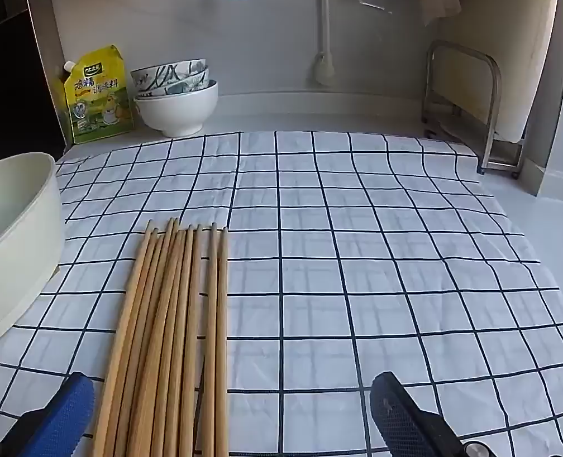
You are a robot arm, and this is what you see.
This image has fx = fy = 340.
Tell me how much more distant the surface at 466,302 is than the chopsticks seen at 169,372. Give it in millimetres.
Close to 53 mm.
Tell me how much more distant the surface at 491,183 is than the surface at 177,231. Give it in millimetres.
Close to 111 mm.
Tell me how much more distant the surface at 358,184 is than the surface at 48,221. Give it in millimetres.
Close to 139 mm.
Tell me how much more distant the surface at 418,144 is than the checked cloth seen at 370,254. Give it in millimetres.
Close to 137 mm.
